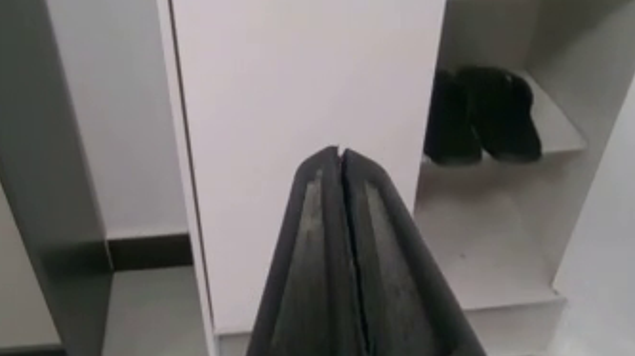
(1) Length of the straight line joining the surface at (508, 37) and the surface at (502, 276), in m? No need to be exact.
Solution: It's about 0.35 m.
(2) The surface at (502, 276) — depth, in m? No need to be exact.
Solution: 0.92 m, roughly.
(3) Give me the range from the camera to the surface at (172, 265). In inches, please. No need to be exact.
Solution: The surface at (172, 265) sits about 42 in away.
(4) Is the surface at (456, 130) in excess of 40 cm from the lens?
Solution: Yes
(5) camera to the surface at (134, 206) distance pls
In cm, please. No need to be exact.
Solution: The surface at (134, 206) sits about 101 cm away.
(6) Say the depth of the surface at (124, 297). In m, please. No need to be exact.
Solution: Estimated at 1.01 m.
